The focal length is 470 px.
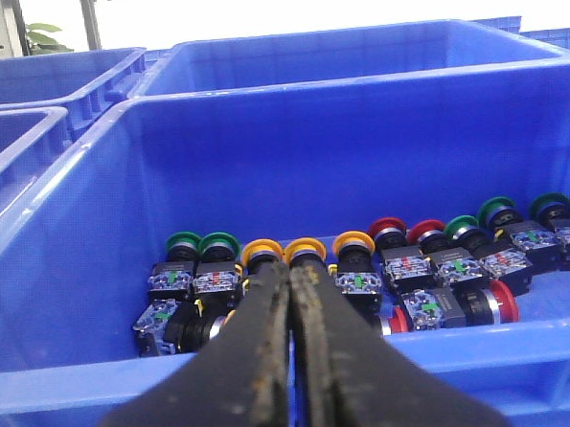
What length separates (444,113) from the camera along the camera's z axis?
0.420 metres

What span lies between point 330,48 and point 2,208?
514 mm

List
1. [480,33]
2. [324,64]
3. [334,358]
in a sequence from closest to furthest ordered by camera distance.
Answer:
[334,358] < [480,33] < [324,64]

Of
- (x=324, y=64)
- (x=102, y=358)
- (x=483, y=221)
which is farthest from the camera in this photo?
(x=324, y=64)

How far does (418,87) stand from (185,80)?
354mm

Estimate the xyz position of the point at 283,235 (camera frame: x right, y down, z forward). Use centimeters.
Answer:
(-0.2, 2.1, 47.1)

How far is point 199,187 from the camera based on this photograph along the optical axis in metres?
0.440

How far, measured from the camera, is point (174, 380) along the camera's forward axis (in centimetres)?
6.9

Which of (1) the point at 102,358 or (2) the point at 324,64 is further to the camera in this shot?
(2) the point at 324,64

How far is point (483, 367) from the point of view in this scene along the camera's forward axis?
13.7cm

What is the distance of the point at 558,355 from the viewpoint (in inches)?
5.37

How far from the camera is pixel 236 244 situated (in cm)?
43.2

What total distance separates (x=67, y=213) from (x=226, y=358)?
8.88 inches

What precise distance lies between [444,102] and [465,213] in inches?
4.66

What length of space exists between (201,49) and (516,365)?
0.632 m

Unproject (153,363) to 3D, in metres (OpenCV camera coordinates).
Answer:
(-0.039, 0.044, 0.144)

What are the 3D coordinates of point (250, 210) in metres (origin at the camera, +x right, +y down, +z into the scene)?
(-0.033, -0.003, 0.455)

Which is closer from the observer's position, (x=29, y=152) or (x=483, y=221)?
(x=29, y=152)

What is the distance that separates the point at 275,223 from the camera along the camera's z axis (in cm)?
46.3

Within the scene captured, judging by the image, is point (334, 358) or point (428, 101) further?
point (428, 101)

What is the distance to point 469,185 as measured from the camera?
455 mm

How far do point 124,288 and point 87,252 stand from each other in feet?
0.201

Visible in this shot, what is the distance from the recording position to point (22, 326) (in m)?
0.216
